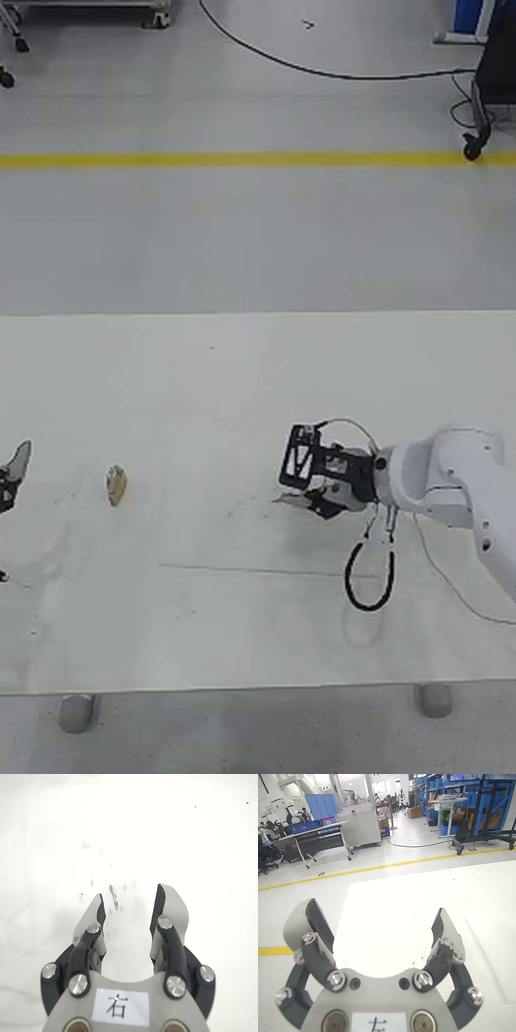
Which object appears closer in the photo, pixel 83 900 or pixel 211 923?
pixel 83 900

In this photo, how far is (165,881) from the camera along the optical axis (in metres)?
0.18

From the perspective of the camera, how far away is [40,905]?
15.7 cm

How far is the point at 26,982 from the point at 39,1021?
0.05 meters

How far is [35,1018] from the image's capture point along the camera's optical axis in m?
0.15

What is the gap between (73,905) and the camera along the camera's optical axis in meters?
0.16

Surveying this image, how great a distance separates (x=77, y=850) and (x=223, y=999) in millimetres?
281

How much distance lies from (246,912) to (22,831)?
33.6 centimetres

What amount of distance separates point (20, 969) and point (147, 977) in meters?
0.15

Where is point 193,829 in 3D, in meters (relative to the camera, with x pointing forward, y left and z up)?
(0.191, -0.099, 0.111)

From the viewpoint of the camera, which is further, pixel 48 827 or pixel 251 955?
pixel 251 955

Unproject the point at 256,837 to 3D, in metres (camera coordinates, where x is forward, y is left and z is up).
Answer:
(0.205, -0.212, 0.107)

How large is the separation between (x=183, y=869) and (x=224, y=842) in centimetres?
8.4

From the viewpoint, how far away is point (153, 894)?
176mm

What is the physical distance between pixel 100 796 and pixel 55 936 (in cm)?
20.2

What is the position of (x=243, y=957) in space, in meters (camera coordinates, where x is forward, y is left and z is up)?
(0.188, -0.163, -0.078)

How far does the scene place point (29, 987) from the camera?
0.15 metres

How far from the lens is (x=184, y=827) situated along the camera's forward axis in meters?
0.19

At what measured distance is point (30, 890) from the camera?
15.7cm

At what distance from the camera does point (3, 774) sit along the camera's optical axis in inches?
6.41

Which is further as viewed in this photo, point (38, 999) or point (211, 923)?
point (211, 923)
